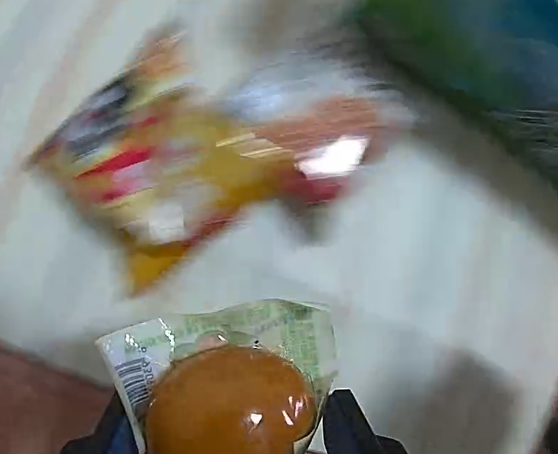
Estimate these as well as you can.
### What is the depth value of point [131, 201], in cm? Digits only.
17.0

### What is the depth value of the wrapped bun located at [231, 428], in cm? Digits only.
8.8

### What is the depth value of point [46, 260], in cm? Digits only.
16.4

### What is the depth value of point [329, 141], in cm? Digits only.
20.0

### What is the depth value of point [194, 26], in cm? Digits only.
19.1

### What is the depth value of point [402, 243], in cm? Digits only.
20.8

